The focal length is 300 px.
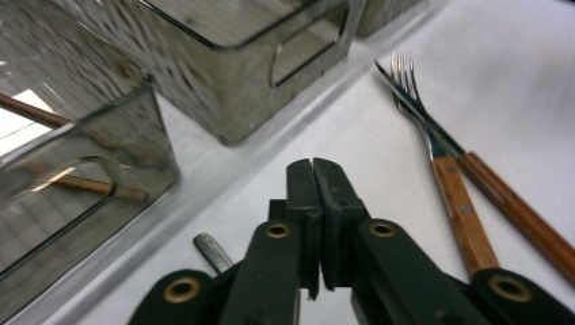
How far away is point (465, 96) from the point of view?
9.97 inches

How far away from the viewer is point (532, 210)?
179mm

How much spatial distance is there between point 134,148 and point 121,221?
0.048 meters

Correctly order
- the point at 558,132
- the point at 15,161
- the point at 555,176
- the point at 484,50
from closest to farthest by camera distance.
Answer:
the point at 15,161 < the point at 555,176 < the point at 558,132 < the point at 484,50

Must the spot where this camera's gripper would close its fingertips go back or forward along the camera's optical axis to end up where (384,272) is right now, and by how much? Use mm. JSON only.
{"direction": "back", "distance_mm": 61}

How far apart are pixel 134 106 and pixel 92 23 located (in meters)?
0.145

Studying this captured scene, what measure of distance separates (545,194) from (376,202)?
125 millimetres

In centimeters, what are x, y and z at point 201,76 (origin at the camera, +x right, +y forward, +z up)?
(-4.6, 15.7, 4.6)

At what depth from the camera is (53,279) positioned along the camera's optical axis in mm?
136

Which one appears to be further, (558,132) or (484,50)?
(484,50)

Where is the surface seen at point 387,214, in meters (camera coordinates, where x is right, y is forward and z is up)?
(0.061, 0.181, -0.032)

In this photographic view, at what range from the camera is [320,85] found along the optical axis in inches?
9.47

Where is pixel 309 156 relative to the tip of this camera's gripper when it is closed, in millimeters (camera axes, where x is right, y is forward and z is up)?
(6, 86, 12)

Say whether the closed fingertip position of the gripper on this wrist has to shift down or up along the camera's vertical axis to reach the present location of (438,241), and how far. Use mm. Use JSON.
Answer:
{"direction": "down", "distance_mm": 39}

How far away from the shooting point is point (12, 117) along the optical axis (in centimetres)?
18.9

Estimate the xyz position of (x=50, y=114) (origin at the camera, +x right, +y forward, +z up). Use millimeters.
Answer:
(-151, 186, 31)

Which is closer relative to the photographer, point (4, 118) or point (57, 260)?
point (57, 260)

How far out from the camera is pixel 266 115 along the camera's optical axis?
7.99 inches

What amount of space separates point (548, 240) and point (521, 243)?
0.51 inches

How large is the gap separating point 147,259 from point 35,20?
0.509ft

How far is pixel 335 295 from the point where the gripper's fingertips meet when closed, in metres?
0.073

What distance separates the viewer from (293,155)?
0.199 meters

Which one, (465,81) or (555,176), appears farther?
(465,81)

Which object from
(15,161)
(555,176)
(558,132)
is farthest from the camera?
(558,132)

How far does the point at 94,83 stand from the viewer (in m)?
0.177

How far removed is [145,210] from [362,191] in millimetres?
131

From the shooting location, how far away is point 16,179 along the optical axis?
0.310 feet
